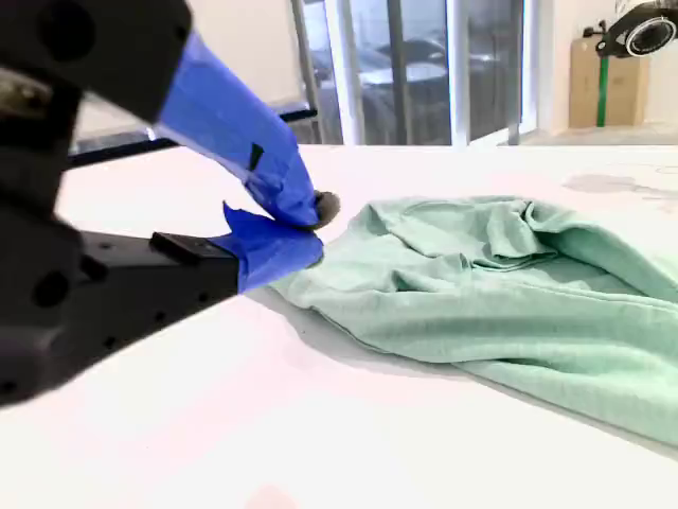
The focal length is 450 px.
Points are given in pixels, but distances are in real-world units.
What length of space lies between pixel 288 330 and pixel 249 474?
0.10 m

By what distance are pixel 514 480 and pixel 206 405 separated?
11.9cm

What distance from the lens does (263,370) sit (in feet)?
0.68

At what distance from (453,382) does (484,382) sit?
12 mm

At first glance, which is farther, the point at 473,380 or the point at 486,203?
the point at 486,203

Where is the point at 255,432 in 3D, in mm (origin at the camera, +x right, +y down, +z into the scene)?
(-39, 75, 168)

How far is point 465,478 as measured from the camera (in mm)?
139

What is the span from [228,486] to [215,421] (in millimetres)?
35

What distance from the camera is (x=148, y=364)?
223 mm

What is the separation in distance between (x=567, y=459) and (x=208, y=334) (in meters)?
0.18

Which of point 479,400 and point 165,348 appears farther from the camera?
point 165,348

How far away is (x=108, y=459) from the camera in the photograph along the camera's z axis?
163 mm

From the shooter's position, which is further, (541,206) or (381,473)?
(541,206)

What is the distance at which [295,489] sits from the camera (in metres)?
0.14

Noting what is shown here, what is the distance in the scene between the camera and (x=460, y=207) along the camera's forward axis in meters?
0.29

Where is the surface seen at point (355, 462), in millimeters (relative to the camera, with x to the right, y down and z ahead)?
(-2, 77, 149)

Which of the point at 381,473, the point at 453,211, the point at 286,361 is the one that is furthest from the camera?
the point at 453,211

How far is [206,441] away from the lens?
0.17m

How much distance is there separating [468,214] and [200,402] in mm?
185

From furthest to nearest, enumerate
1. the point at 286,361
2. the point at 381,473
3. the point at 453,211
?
the point at 453,211 → the point at 286,361 → the point at 381,473

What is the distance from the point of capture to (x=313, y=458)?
15.3cm

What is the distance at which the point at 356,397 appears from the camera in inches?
7.12

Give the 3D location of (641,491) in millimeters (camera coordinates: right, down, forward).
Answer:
(77, 75, 129)
